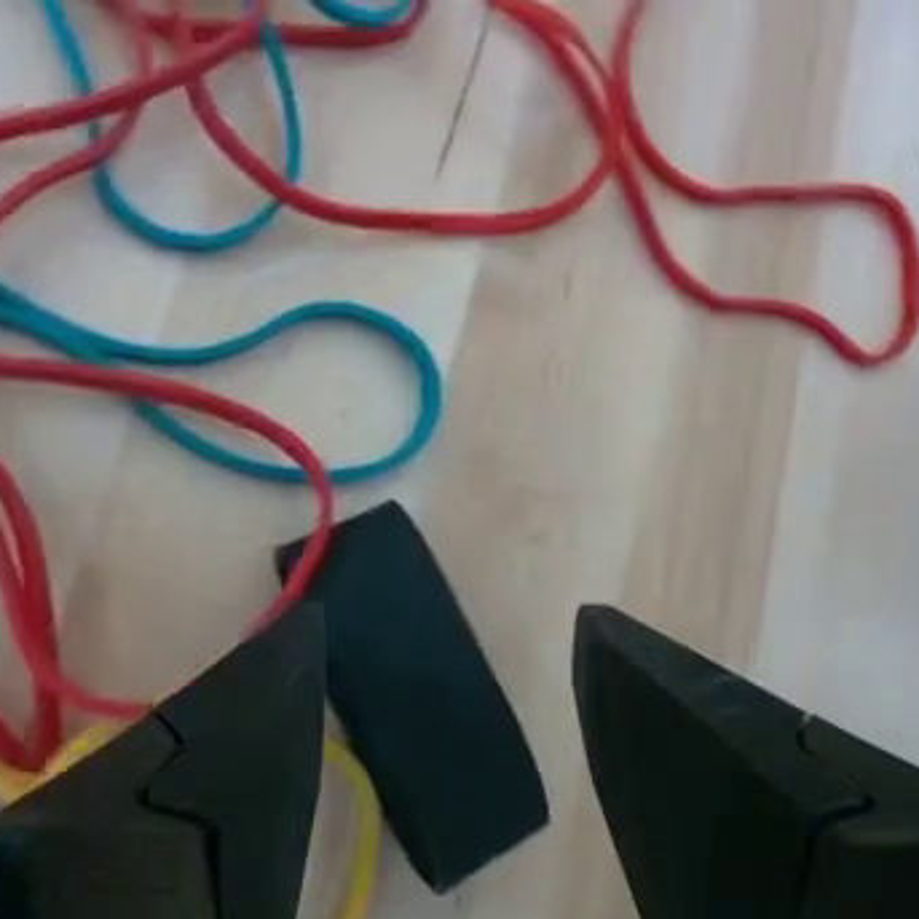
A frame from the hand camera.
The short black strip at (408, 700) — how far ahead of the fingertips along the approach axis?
0.6cm
